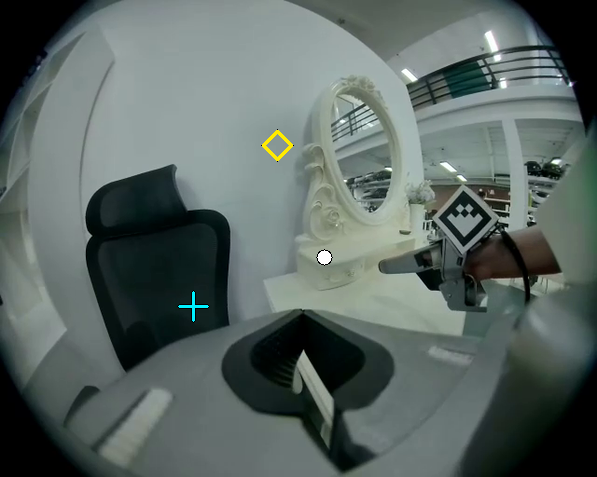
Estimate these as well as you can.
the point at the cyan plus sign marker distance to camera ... 30.3 centimetres.
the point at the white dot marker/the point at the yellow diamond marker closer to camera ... The point at the white dot marker.
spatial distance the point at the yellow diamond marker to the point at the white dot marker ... 41.0 centimetres.
